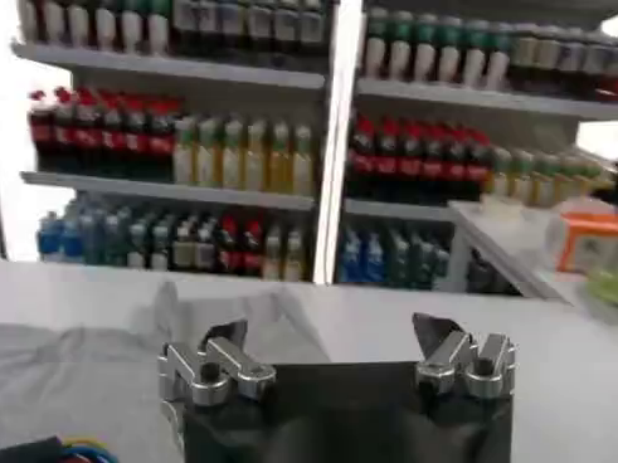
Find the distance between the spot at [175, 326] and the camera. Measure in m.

0.4

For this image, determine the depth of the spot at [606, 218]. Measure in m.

0.7

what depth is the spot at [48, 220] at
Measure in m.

1.4

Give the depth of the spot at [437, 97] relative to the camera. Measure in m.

1.2

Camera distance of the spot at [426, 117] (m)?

1.5

